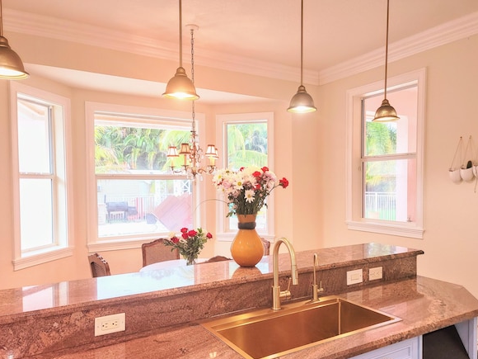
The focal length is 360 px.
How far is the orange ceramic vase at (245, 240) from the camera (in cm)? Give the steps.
Endpoints: (247, 214), (247, 267)
Actual size ≈ 28.0 cm
Size in the image = 267 − 214 = 53 px
Distance from the camera = focal length × actual size / size in the image = 360 × 28.0 / 53 = 190.2 cm
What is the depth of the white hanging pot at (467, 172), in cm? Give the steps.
Endpoints: (467, 161), (469, 182)
Actual size ≈ 18.2 cm
Size in the image = √((469 − 467)² + (182 − 161)²) = 21 px
Distance from the camera = focal length × actual size / size in the image = 360 × 18.2 / 21 = 312.0 cm
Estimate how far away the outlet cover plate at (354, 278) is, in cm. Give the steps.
Endpoints: (354, 269), (354, 284)
Actual size ≈ 8.7 cm
Size in the image = 284 − 269 = 15 px
Distance from the camera = focal length × actual size / size in the image = 360 × 8.7 / 15 = 208.8 cm
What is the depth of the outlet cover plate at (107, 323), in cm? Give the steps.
Endpoints: (94, 327), (125, 321)
Actual size ≈ 12.6 cm
Size in the image = √((125 − 94)² + (327 − 321)²) = 32 px
Distance from the camera = focal length × actual size / size in the image = 360 × 12.6 / 32 = 141.8 cm
